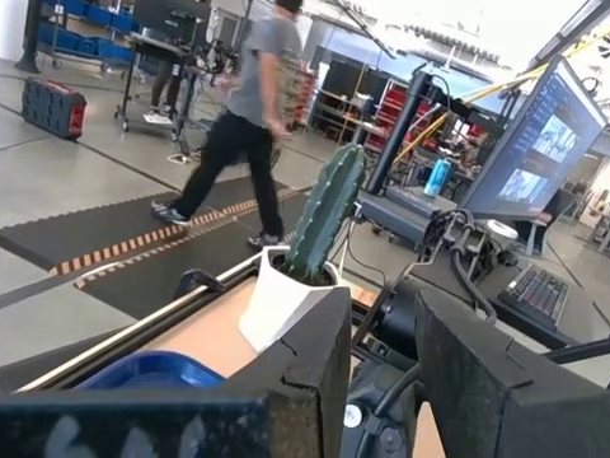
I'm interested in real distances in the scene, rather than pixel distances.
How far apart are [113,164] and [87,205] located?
0.877 m

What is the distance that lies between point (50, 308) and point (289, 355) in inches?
84.17

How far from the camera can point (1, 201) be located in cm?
254.4

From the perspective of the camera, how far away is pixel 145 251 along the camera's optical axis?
8.301 ft

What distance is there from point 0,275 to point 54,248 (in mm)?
324

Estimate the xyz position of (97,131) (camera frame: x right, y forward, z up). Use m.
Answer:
(-1.994, 4.189, 0.940)

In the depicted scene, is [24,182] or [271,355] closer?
[271,355]

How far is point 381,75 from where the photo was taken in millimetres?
5474

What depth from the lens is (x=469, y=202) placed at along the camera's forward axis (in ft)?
3.365

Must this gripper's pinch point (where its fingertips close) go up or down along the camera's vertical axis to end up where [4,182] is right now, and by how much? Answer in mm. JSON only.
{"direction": "up", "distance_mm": 309}

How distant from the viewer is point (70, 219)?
2603mm

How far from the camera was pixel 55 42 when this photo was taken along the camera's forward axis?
4.928 meters

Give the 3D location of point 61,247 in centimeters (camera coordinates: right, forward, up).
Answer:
(-128.7, 231.9, -9.9)

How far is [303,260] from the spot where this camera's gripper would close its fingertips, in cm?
56.0

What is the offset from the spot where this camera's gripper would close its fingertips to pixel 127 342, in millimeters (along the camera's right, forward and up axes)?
(-274, 508, -144)

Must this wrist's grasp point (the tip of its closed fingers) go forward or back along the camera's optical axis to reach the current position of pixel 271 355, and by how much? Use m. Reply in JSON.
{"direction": "back", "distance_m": 0.038}

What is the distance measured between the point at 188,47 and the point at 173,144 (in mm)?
1011

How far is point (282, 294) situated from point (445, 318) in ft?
1.863

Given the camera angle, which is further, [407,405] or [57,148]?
[57,148]

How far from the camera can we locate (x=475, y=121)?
131.7cm

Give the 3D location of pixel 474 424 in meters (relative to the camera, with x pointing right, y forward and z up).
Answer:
(0.029, 0.067, -0.033)

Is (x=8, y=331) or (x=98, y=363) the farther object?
(x=8, y=331)

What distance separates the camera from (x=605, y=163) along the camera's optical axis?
476.9cm

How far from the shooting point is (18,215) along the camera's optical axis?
2460 mm

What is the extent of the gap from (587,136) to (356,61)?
4.683 m

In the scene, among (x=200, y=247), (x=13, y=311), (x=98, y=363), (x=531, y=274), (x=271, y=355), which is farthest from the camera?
(x=200, y=247)

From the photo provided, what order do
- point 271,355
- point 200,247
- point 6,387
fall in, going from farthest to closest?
point 200,247 → point 6,387 → point 271,355
